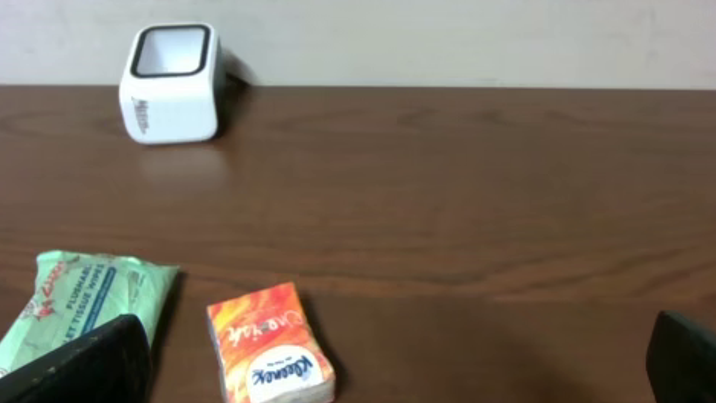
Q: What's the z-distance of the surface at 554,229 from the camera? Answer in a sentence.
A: I'd say 36.5 cm.
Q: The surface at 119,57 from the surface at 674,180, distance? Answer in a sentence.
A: The distance is about 61.4 cm.
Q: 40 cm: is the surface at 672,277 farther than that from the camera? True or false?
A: False
